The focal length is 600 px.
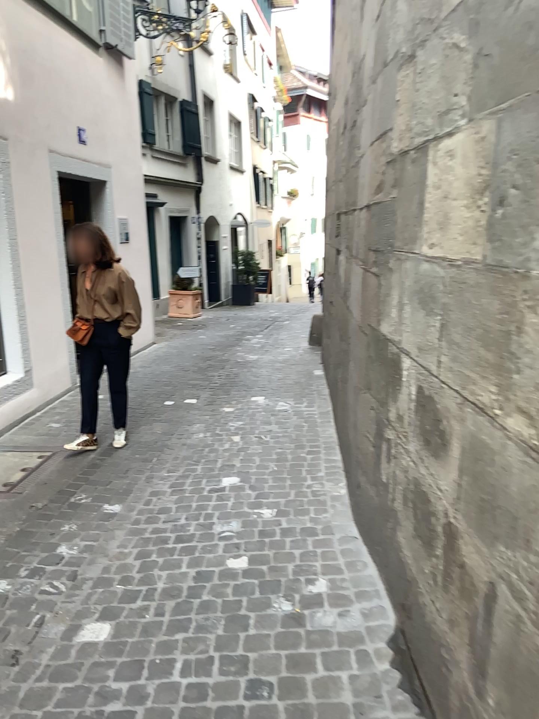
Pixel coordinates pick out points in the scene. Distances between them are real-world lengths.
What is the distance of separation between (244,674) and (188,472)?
1886 millimetres

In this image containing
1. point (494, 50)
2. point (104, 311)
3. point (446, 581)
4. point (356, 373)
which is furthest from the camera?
point (104, 311)

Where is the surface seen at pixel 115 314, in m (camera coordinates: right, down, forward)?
(-1.05, -0.25, 4.09)

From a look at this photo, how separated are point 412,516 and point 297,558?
0.88 metres

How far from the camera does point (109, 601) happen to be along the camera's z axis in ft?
8.24

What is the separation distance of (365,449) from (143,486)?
5.11 ft

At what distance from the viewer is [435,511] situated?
1.82m

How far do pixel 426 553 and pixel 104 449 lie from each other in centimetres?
281

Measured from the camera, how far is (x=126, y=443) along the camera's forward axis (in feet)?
14.4

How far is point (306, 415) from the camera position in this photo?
494 cm

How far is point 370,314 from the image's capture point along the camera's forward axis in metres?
2.71

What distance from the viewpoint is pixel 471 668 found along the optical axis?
1.54m

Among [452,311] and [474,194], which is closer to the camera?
[474,194]

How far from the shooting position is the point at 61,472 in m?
3.84

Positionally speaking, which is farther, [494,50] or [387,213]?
[387,213]

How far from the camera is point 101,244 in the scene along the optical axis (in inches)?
165

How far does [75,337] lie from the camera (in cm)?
417

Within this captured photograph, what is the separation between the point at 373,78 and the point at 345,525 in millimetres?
2138

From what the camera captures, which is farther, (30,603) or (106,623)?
(30,603)

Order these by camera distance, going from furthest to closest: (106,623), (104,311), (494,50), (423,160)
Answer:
(104,311), (106,623), (423,160), (494,50)

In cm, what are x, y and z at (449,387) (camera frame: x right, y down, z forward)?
(51, 10, 170)

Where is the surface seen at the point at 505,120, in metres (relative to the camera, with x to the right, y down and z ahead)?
(0.52, -0.51, 1.32)

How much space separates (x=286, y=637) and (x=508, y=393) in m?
1.39
